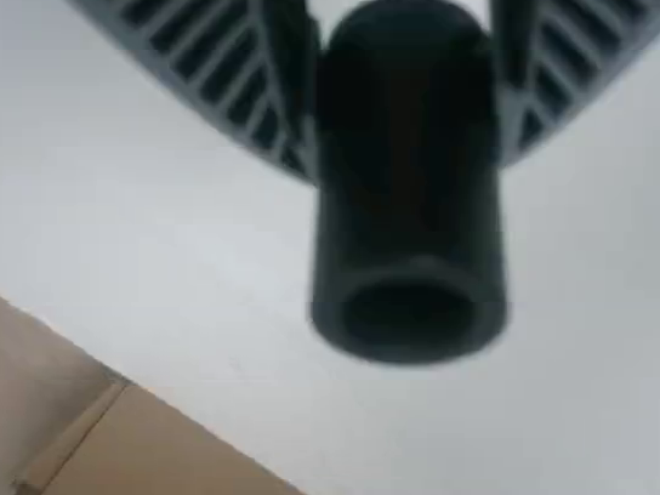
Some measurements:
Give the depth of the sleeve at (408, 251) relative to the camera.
64 mm, roughly.
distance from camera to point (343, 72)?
Somewhere near 78 mm.
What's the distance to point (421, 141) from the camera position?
It's about 69 mm away.
